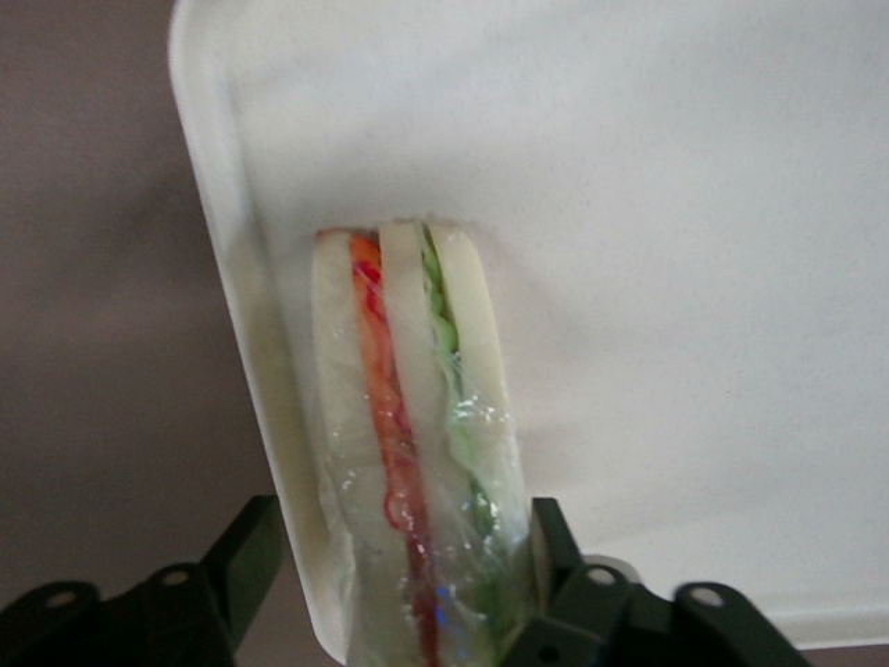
Input: In 3D, how far are the fingertips from the tray seen at (668, 209)?
Output: 12.3 cm
